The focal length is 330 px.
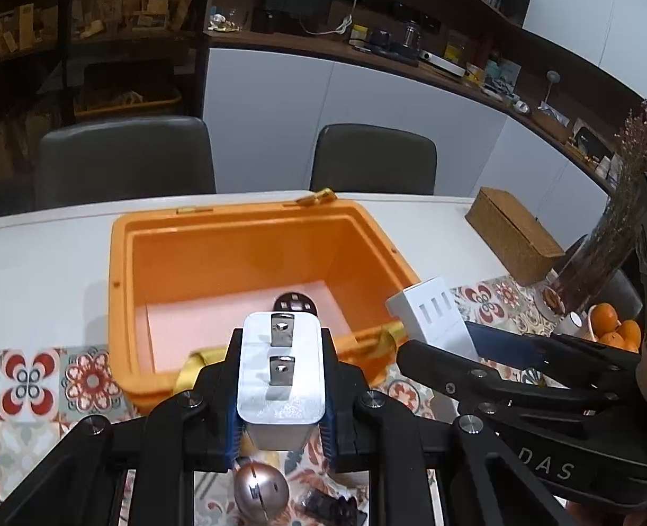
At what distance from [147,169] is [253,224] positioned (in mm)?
364

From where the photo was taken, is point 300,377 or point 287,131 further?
point 287,131

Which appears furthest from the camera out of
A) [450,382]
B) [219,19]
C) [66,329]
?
[219,19]

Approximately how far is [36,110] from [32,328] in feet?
2.977

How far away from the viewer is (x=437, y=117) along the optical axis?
1245 mm

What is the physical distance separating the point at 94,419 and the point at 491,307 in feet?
2.111

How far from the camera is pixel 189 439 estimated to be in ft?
0.214

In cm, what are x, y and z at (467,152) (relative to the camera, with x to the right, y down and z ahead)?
(76.3, -56.0, 151.3)

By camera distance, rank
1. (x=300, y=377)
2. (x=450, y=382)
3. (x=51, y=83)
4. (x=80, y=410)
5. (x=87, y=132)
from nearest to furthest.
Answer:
(x=300, y=377) < (x=450, y=382) < (x=80, y=410) < (x=87, y=132) < (x=51, y=83)

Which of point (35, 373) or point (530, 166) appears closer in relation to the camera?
point (35, 373)

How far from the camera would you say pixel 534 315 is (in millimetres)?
598

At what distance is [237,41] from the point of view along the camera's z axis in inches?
28.07

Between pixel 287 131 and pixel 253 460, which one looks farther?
pixel 287 131

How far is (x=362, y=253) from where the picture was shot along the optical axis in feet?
1.283

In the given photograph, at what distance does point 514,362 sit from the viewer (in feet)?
0.517

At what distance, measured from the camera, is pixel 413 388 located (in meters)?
0.404

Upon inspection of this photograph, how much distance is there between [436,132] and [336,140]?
86.4 centimetres

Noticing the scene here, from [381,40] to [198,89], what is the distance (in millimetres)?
817

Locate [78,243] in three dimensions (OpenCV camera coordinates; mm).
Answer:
(-385, -29, 407)

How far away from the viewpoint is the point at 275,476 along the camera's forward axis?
261 mm

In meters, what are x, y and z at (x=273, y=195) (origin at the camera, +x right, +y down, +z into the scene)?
(-0.098, -0.136, 0.637)

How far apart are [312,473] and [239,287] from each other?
0.248 meters

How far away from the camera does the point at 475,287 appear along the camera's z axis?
23.71 inches
